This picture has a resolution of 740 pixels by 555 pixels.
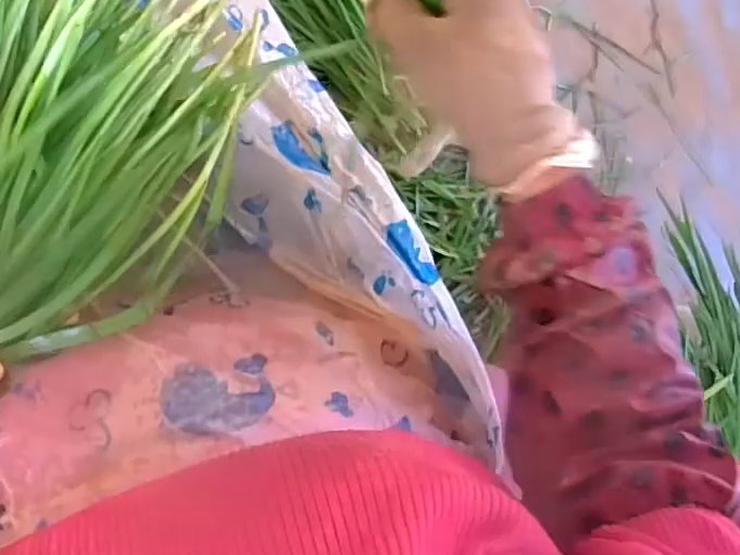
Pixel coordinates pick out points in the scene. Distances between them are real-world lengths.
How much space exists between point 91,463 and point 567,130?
27.8 centimetres

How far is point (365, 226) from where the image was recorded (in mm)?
400

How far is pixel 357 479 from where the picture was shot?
22.5 cm

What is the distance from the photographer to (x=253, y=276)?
37.4 cm

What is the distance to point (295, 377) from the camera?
31.0cm

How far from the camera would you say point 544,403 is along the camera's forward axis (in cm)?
32.9

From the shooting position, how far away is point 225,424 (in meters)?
0.275

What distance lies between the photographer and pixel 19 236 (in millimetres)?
264

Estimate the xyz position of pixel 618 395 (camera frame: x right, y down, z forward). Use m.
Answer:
(0.125, 0.053, 0.308)

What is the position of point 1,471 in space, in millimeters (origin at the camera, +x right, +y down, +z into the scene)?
(-168, 92, 266)

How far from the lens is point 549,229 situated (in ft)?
1.029

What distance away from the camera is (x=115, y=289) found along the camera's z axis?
328 millimetres

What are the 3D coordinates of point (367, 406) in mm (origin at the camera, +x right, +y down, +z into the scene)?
(0, 60, 309)
